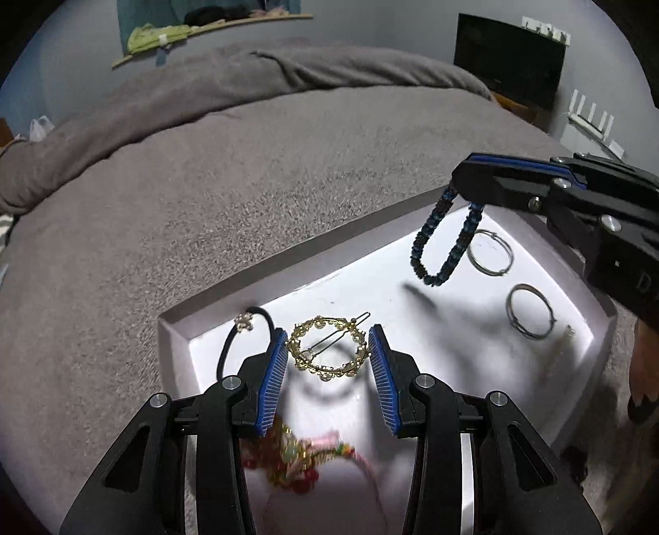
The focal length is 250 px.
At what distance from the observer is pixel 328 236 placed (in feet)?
0.529

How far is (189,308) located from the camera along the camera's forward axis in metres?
0.139

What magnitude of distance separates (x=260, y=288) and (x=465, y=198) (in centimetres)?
12.8

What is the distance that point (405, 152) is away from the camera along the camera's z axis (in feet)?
0.972

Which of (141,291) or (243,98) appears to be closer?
(141,291)

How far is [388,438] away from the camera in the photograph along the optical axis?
115 millimetres

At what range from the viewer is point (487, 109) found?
492 millimetres

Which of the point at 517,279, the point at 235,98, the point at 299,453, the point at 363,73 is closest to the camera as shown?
the point at 299,453

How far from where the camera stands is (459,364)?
0.136m

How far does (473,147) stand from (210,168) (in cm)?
38.7

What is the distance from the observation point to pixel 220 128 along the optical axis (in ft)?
1.238

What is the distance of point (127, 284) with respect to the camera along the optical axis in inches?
7.05

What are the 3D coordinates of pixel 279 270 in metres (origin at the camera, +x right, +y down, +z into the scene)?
(-0.032, -0.001, 0.158)

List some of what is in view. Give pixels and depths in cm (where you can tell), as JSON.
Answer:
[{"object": "blue beaded bracelet", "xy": [447, 242]}, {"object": "gold hair clip", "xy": [328, 349], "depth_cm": 14.9}, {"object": "grey blanket", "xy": [247, 185], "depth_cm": 25.5}, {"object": "white tray", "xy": [214, 325], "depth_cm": 15.6}]

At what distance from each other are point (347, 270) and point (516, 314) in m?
0.133

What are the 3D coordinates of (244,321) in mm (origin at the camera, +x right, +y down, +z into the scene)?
(-56, 32, 159)

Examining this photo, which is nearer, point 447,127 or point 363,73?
point 447,127

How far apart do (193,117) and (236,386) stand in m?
0.586
